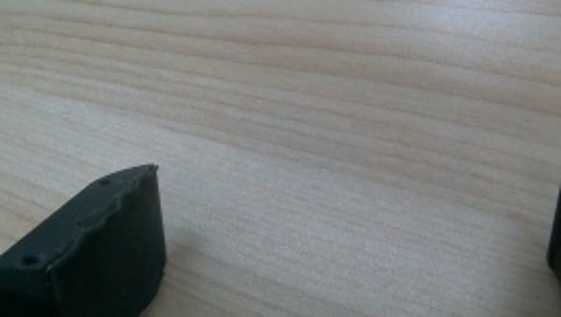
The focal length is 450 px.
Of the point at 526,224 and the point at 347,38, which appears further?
the point at 347,38

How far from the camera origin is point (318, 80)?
0.12 meters

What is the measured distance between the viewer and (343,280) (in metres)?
0.10

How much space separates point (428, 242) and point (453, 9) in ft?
0.24

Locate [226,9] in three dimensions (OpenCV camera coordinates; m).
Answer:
(-0.016, -0.045, 0.138)

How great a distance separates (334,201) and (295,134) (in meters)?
0.02

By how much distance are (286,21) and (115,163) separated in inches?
2.44

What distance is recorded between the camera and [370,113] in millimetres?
117

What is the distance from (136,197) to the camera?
81 mm

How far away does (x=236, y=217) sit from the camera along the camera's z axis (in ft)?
0.35

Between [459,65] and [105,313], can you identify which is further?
[459,65]

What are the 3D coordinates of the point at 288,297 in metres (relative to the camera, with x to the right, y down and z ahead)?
(0.002, 0.030, 0.097)

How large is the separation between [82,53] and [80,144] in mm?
30

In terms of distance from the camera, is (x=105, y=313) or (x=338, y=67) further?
(x=338, y=67)

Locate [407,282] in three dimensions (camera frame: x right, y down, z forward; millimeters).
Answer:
(28, 27, 96)

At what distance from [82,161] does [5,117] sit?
2.7cm

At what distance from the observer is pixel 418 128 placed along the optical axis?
11.4 cm

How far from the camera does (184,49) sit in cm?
13.2

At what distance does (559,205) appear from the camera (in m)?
0.08

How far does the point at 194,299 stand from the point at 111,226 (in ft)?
0.11

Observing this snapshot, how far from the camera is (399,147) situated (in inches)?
4.41

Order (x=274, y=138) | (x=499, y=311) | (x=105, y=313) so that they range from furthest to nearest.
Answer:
1. (x=274, y=138)
2. (x=499, y=311)
3. (x=105, y=313)

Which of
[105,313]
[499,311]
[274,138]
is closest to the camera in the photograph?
[105,313]
